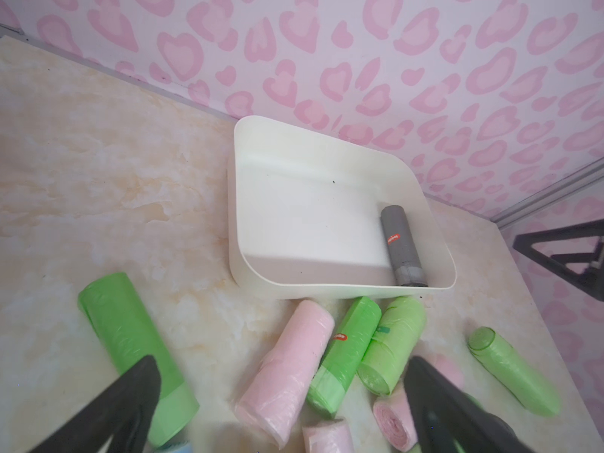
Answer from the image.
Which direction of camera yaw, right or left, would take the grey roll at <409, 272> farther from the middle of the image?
left
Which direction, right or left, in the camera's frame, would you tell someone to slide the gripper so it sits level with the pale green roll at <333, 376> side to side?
right
